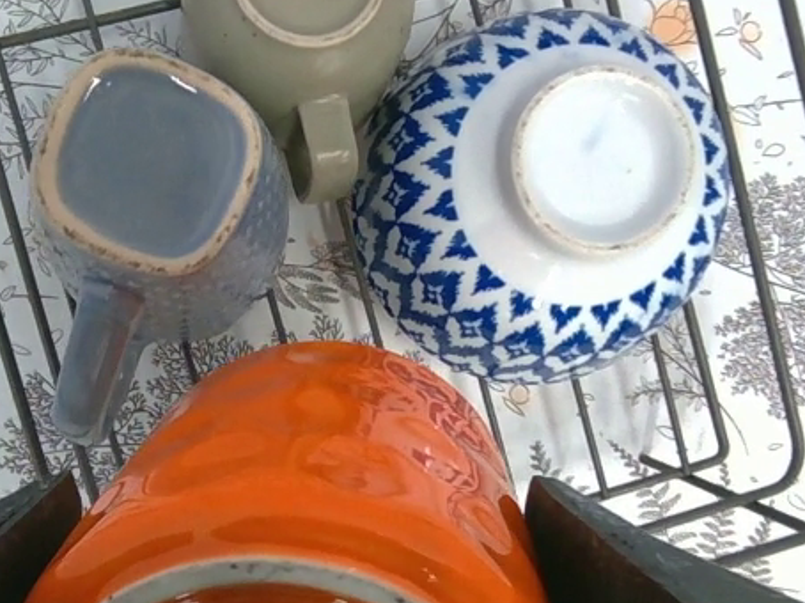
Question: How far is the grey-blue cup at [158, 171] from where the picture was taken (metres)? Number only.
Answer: 0.150

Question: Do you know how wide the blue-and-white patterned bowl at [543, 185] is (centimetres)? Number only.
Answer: 10.6

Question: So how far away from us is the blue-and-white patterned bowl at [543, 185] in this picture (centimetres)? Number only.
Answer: 19.4

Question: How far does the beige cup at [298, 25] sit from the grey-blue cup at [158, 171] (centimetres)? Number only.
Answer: 6.9

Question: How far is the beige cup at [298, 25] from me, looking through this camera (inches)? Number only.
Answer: 7.5

